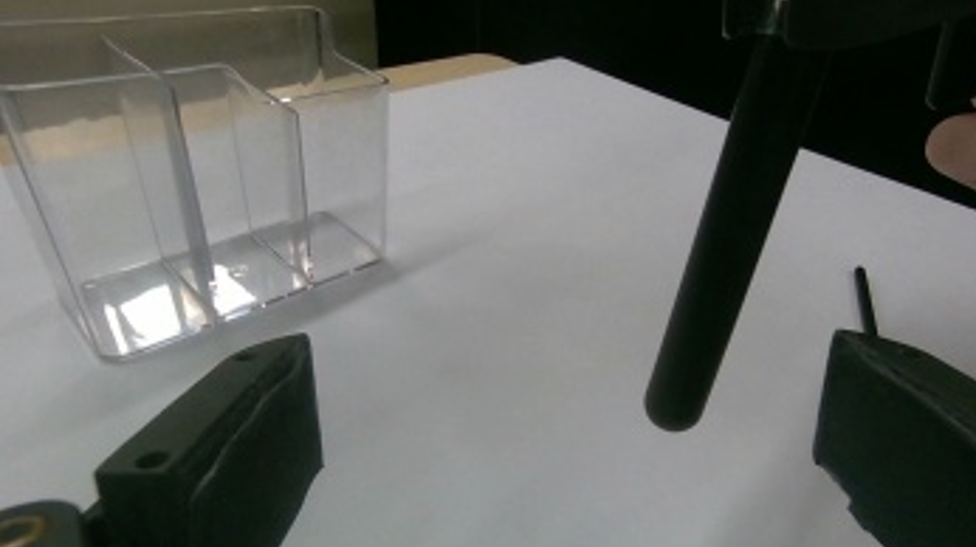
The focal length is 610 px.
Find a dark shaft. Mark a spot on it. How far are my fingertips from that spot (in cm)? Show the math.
Where the fingertips would meet: pixel (560, 365), depth ≈ 11.4 cm
Dark shaft: pixel (782, 80), depth ≈ 8.8 cm
Ahead = object depth − fingertip depth = 8.8 − 11.4 = -2.6 cm
Right of the fingertips ≈ 3.0 cm
Down from the fingertips ≈ -4.3 cm
Total distance = √(ahead² + right² + down²) = √((-2.6)² + 3.0² + (-4.3)²) = 5.9 cm
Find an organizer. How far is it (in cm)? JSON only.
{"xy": [190, 142], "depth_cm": 19.6}
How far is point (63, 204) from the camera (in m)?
0.181
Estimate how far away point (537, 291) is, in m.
0.291
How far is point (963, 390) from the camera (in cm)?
7.7
